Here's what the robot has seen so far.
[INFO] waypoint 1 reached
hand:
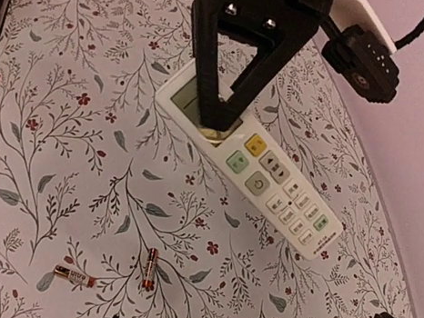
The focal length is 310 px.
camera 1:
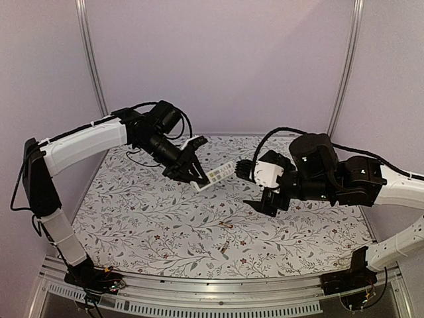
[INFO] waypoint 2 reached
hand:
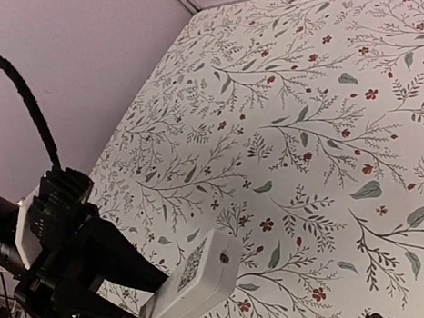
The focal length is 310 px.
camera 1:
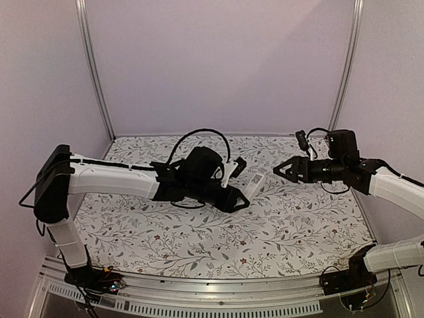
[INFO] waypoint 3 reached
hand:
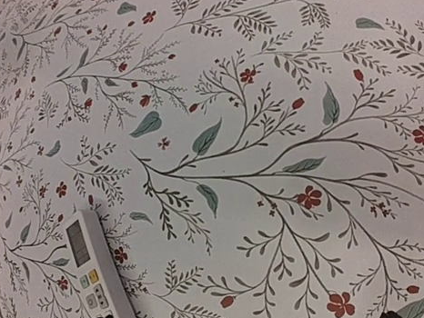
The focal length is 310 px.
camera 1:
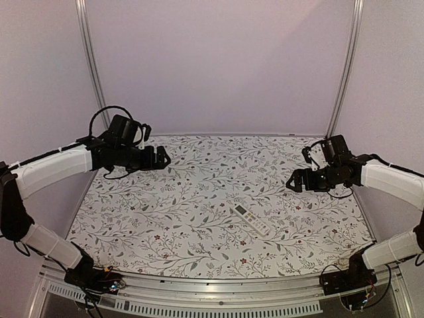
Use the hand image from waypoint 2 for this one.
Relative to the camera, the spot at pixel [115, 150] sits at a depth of 72.5 centimeters.
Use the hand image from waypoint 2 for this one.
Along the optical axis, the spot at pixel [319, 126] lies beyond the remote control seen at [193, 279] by 21.5 centimeters.
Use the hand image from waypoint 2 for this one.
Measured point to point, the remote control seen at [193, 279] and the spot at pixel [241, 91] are 39.7 centimeters apart.
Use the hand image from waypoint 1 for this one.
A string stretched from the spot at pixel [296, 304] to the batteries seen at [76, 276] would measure 29.4 centimeters.
